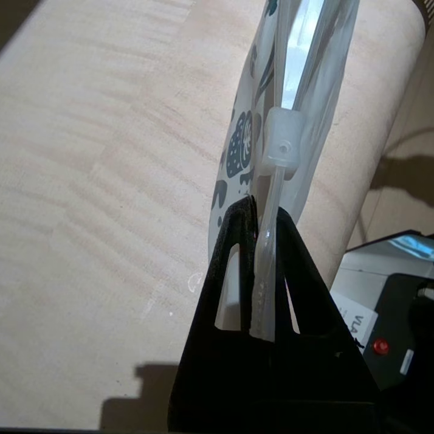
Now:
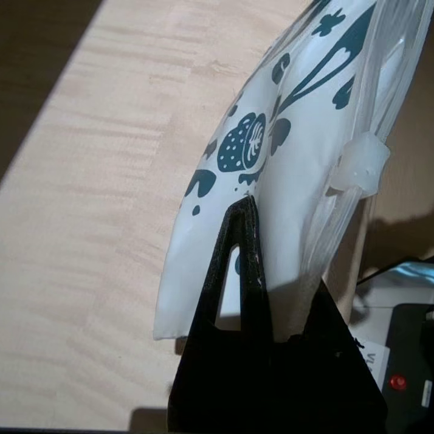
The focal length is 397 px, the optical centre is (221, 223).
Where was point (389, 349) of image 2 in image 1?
[378, 315]
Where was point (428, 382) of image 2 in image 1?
[410, 351]
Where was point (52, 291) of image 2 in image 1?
[58, 138]
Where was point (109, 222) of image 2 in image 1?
[126, 81]
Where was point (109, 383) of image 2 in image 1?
[105, 232]
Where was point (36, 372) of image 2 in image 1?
[33, 211]
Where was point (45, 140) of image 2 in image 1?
out of view
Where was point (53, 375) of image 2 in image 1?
[49, 216]
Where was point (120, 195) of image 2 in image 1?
[140, 56]
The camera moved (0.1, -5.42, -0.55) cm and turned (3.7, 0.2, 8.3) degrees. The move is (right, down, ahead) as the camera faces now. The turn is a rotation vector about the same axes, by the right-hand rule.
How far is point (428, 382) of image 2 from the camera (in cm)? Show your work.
Match in image 1: (410, 351)
Lens distortion: small
Without the rotation = (410, 351) rotated by (-3.7, -0.2, -8.3) degrees = (431, 350)
Shift in y = 350 − 382 = -32 px
Pixels from centre = 350 − 223 = 127 px
Depth = (focal length × move down − pixels from centre × move ahead) ÷ shift = (397 × (-5.42) − 127 × (-0.55)) ÷ (-32) = (-2151.74 − (-69.85)) ÷ (-32) = -2081.89 ÷ (-32) = 65.1 cm
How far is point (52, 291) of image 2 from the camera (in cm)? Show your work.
Match in image 1: (58, 138)
Lens distortion: small
Without the rotation = (58, 138) rotated by (-3.7, -0.2, -8.3) degrees = (49, 188)
Shift in y = 188 − 291 = -103 px
Pixels from centre = 188 − 223 = -35 px
Depth = (focal length × move down − pixels from centre × move ahead) ÷ shift = (397 × (-5.42) − (-35) × (-0.55)) ÷ (-103) = (-2151.74 − 19.25) ÷ (-103) = -2170.99 ÷ (-103) = 21.1 cm
